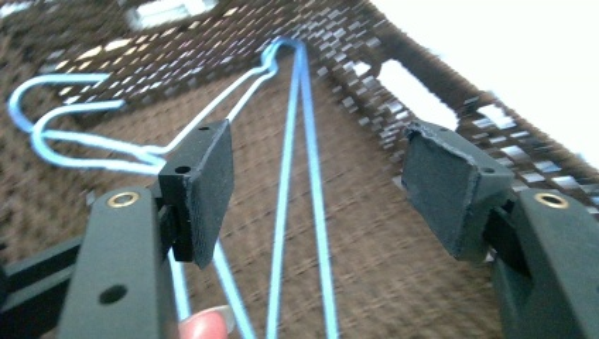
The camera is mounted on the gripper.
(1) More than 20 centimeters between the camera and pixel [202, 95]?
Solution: yep
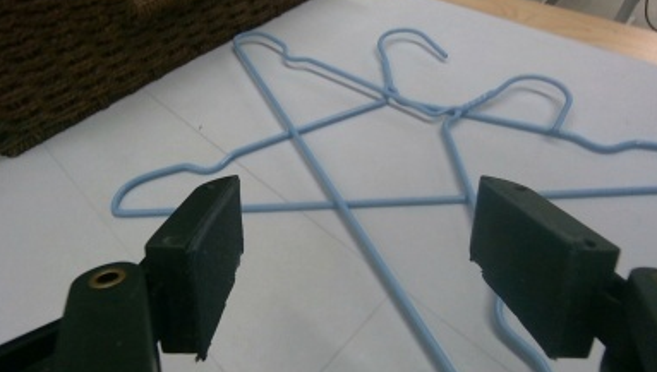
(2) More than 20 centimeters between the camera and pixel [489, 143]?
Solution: yep
